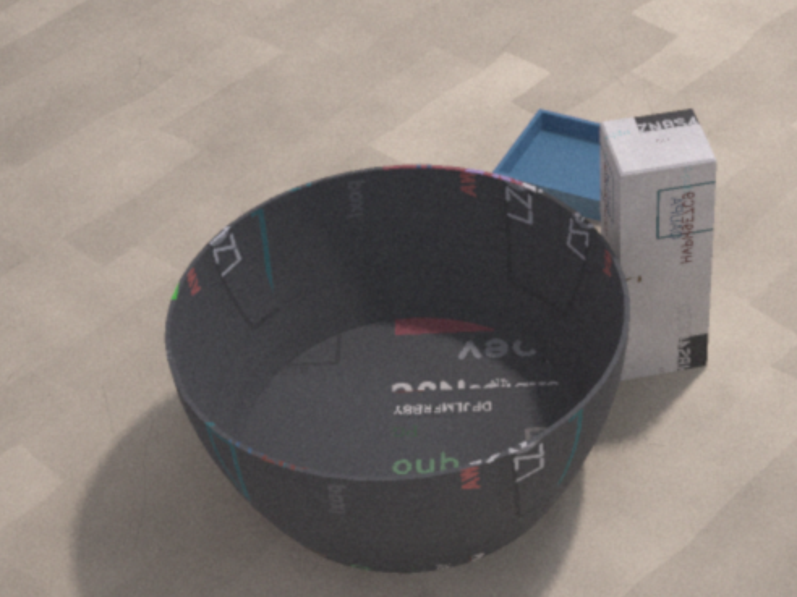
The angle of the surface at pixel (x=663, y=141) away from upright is 90 deg.
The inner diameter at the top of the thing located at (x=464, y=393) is 142 mm.
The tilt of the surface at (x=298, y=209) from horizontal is 85 deg.
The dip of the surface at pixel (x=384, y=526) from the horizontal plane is 77 deg.
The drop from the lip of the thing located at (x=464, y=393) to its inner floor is 56 mm.
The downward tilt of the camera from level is 42 deg.
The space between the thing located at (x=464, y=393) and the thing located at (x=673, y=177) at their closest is 4 mm.
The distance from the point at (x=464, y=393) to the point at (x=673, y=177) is 106 mm.
